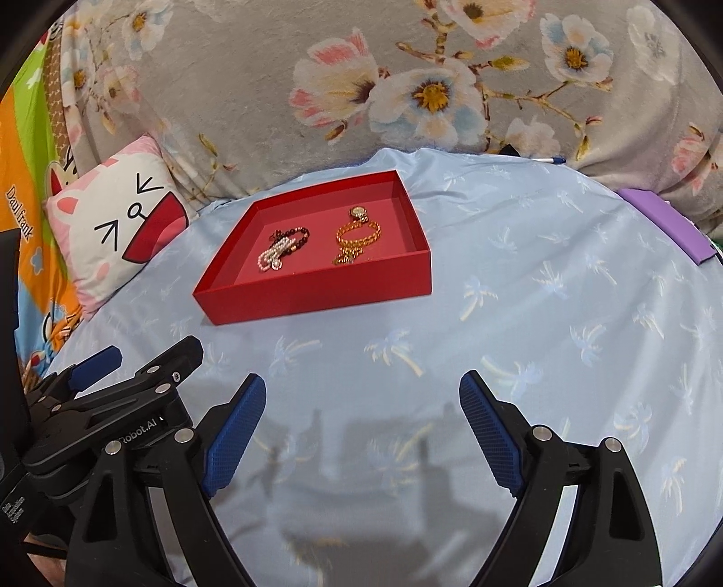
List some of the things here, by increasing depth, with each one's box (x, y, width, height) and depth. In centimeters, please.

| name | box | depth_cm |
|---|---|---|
| red box | [193, 171, 239, 154] | 24.7 |
| white pearl bracelet | [257, 237, 40, 35] | 33.9 |

